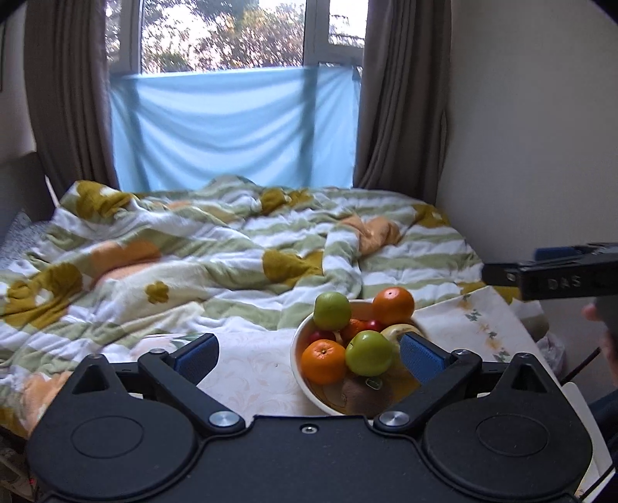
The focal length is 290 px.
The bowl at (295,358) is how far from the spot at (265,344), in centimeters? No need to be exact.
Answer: 7
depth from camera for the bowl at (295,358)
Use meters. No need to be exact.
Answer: 0.33
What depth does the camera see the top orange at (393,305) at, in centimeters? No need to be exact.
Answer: 37
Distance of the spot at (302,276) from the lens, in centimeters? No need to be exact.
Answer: 75
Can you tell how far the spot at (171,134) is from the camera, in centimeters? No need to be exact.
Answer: 122
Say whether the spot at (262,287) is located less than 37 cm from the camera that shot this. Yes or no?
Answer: no
